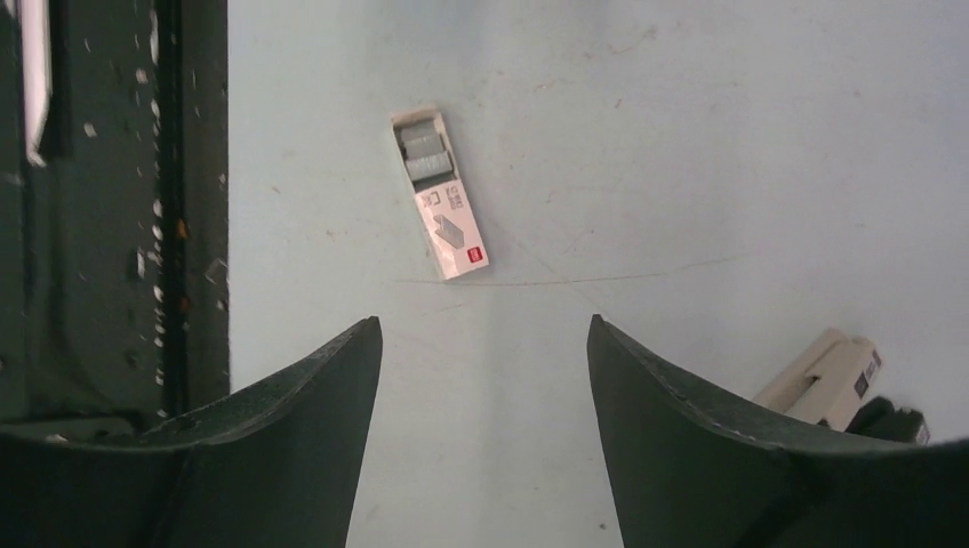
Measured across, the small white box comes to 30 millimetres.
Based on the photo, the length of the small white box is estimated at 101 millimetres.
The small white box appears at a camera distance of 290 millimetres.
The grey staples appears at a camera distance of 297 millimetres.
